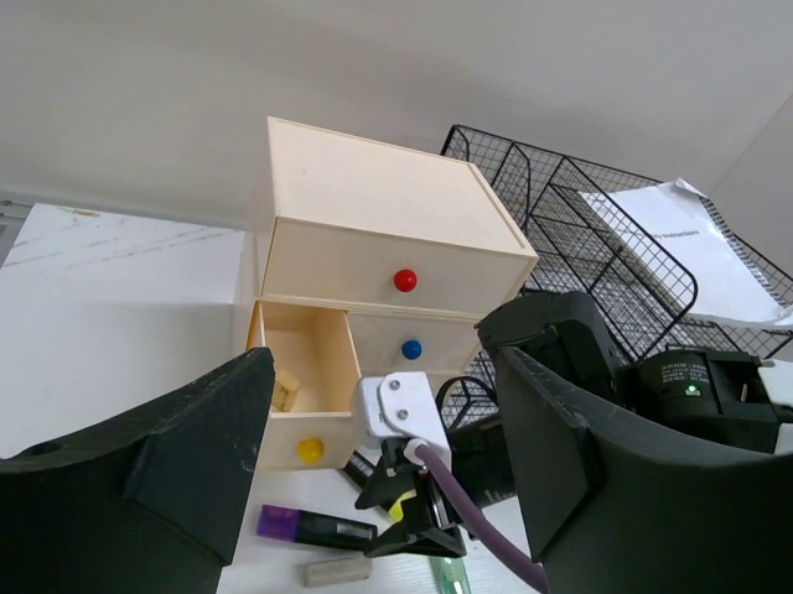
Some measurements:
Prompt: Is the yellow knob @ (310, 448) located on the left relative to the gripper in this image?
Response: yes

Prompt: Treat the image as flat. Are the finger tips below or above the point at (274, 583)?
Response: In the image, the finger tips are above the point at (274, 583).

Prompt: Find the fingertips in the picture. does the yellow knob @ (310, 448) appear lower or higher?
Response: In the picture, the yellow knob @ (310, 448) appears lower than the fingertips.

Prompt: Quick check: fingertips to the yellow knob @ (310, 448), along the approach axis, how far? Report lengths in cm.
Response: It's 6 centimeters.

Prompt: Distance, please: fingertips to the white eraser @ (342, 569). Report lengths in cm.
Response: Close to 33 centimeters.

